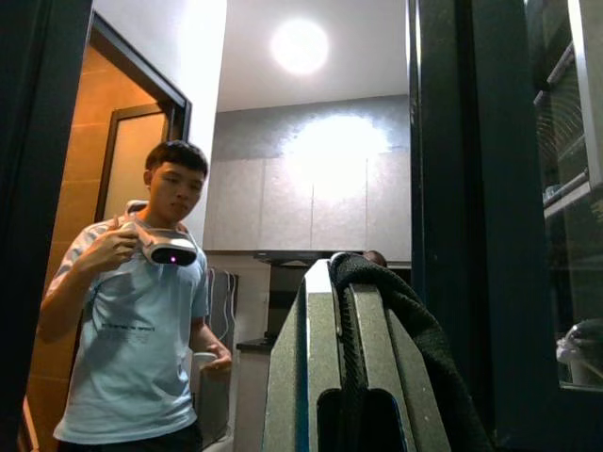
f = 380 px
What's the depth of the point at (170,366) in this frame?
Options: 41.7 cm | 67.7 cm | 110.0 cm
110.0 cm
Judging from the image, how far is the point at (59,48) from the point at (146,219)?
Options: 27.6 cm | 14.9 cm | 51.3 cm | 8.0 cm
51.3 cm
I want to know how far the point at (386,281) is from the camera.
Options: 5.0 cm | 9.9 cm
9.9 cm
